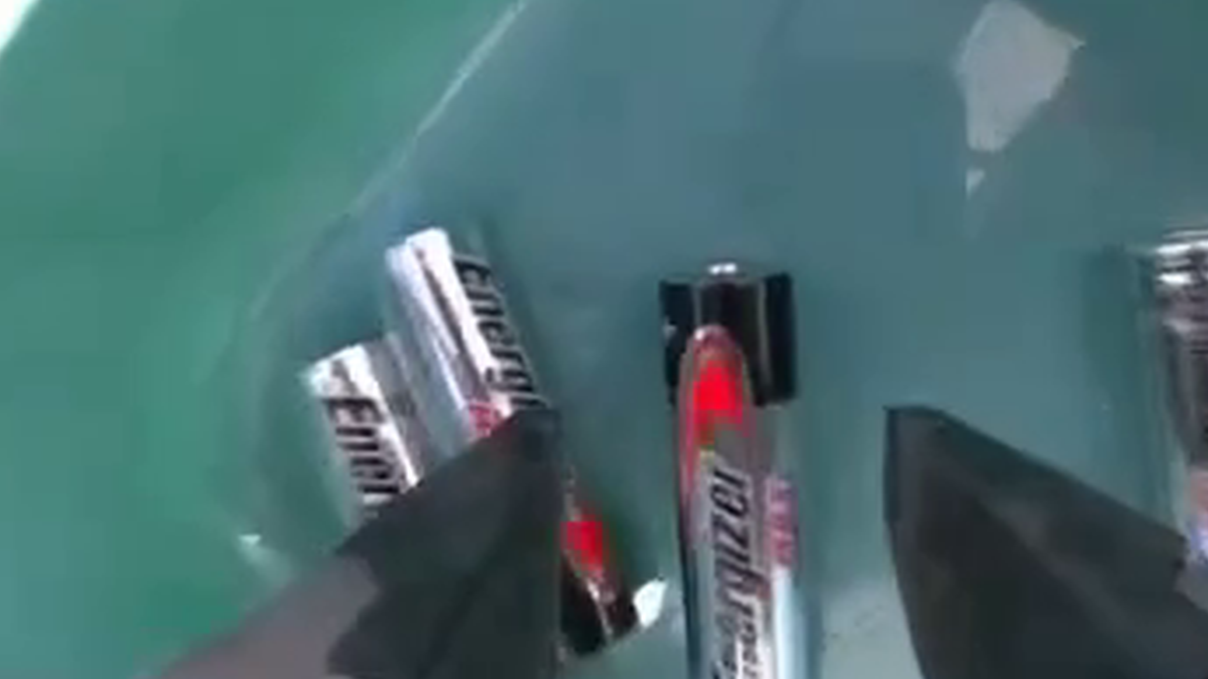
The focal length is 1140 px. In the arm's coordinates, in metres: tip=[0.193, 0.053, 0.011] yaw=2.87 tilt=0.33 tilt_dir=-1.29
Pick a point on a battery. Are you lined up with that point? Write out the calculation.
Battery: pixel (733, 498)
Spot straight below the gripper: (751, 441)
Offset right in the image ≈ -0.001 m
Offset up in the image ≈ -0.007 m
Image right, in the arm's axes = (cos(yaw), sin(yaw)) = (cos(2.87), sin(2.87)) = (-0.963, 0.268)
Image up, in the arm's axes = (-sin(yaw), cos(yaw)) = (-0.268, -0.963)
Move = offset right × image right + offset up × image up = -0.001 × (-0.963, 0.268) + (-0.007) × (-0.268, -0.963) = (0.003, 0.006) m
Goal = tip + move = (0.193, 0.053) + (0.003, 0.006) = (0.196, 0.059) m
Length of the move = √(0.003² + 0.006²) = 0.007 m
Lined up (within 0.02 m)? 0.007 < 0.02, so yes
